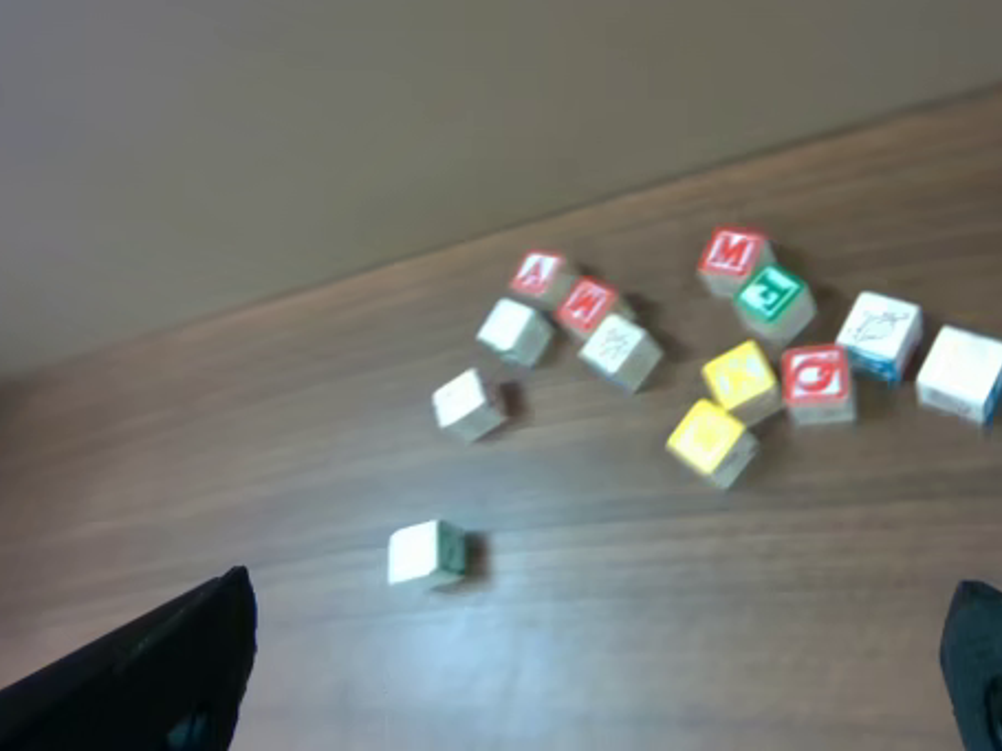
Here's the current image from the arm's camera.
> The red-lettered block @ (818, 390) less wide than 2 cm?
No.
> In this image, is the small pale wooden cube @ (622, 353) narrower than 6.7 cm?
Yes.
